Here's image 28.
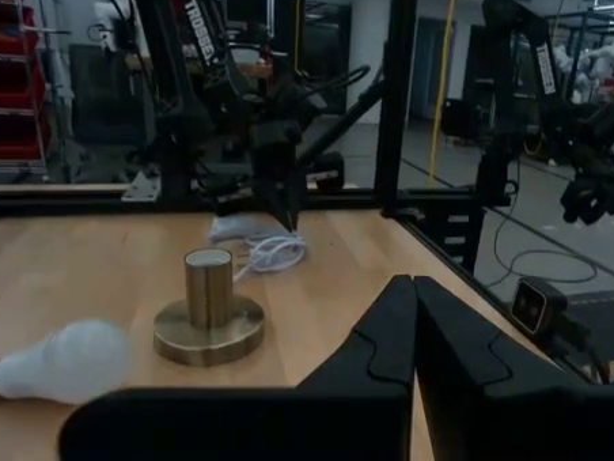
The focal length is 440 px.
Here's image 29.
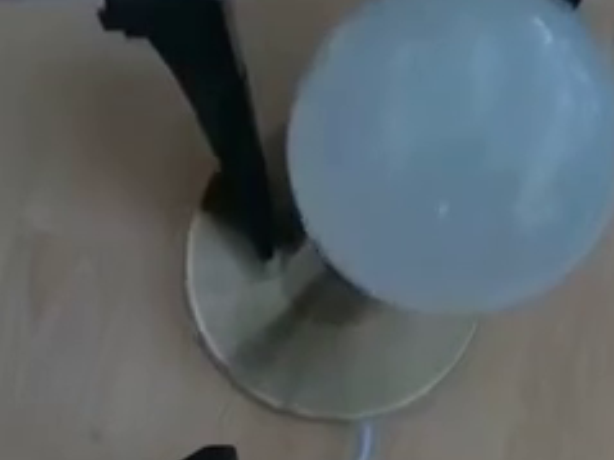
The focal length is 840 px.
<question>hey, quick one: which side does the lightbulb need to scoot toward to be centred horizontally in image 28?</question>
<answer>right</answer>
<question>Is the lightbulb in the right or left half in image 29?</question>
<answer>right</answer>
